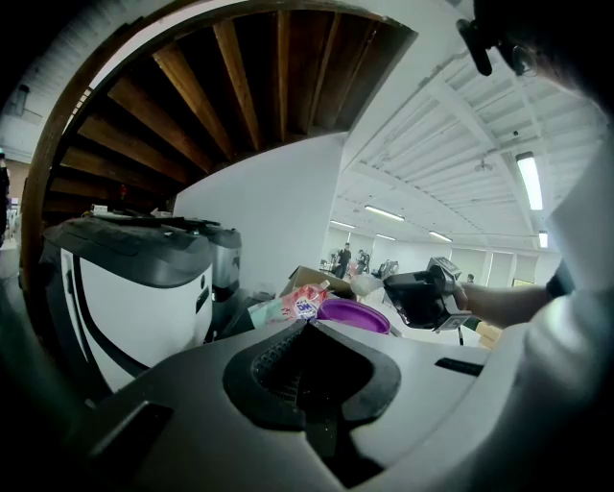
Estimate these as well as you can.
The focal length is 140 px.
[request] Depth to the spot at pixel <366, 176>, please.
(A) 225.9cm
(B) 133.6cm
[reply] (A) 225.9cm
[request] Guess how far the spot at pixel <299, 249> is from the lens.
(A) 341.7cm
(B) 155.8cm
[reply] (B) 155.8cm
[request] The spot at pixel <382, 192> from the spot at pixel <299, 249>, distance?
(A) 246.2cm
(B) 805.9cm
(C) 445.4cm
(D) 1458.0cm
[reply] (A) 246.2cm
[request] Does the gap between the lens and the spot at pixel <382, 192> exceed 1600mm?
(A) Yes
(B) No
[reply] (A) Yes
